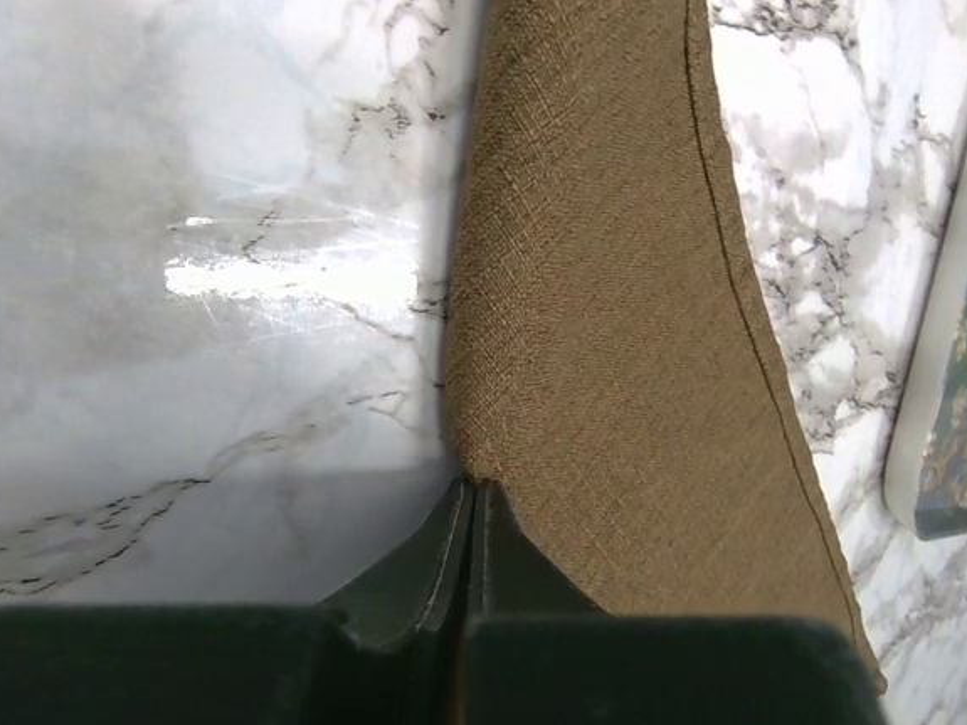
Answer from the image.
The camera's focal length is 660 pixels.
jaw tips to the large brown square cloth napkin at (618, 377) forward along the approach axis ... 3.8 centimeters
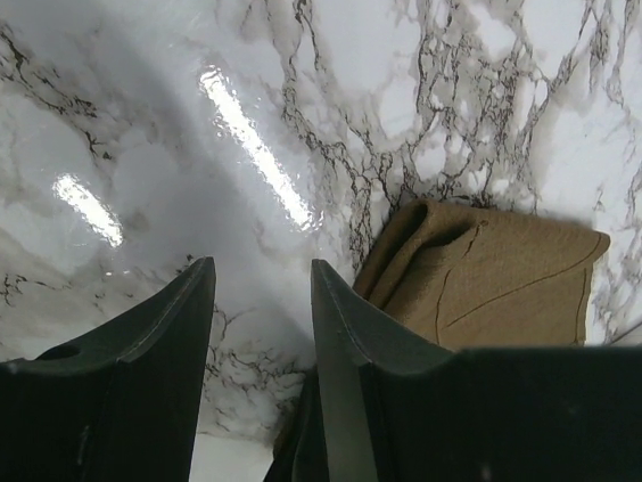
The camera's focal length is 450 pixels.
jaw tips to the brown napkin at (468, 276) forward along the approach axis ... 8.1 centimeters
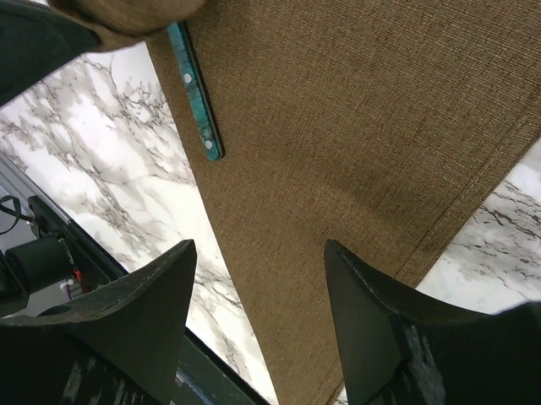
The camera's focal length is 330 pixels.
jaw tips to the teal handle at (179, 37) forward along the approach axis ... 13.9 centimeters
